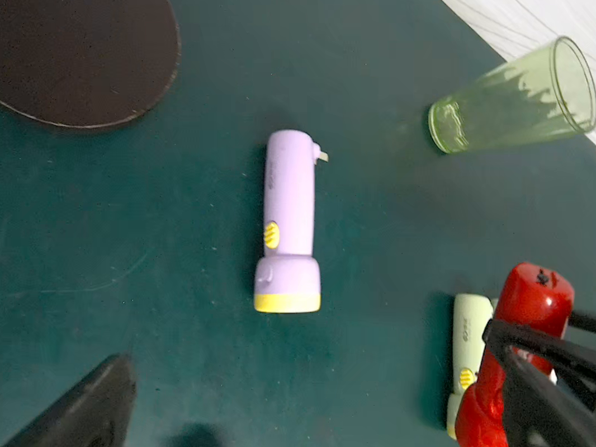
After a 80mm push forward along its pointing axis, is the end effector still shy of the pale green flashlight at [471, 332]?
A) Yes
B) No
A)
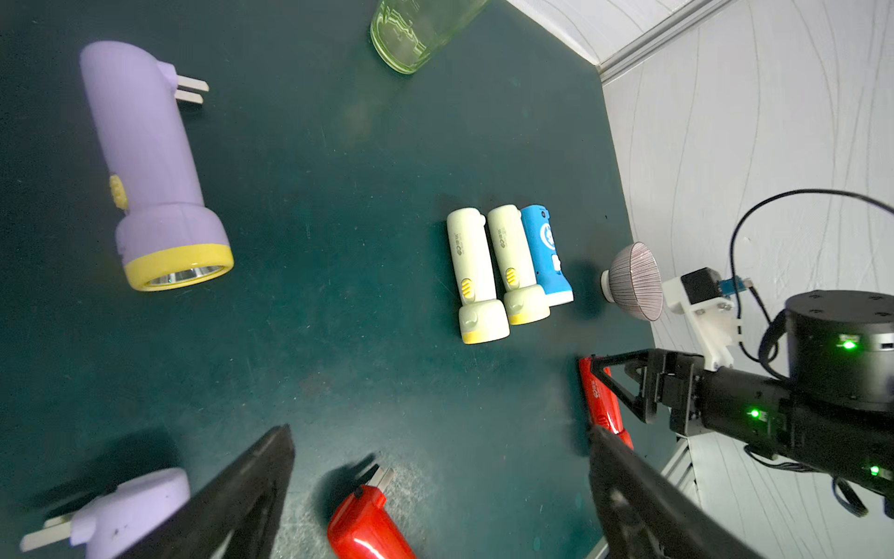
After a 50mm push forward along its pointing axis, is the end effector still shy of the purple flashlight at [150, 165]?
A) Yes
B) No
A)
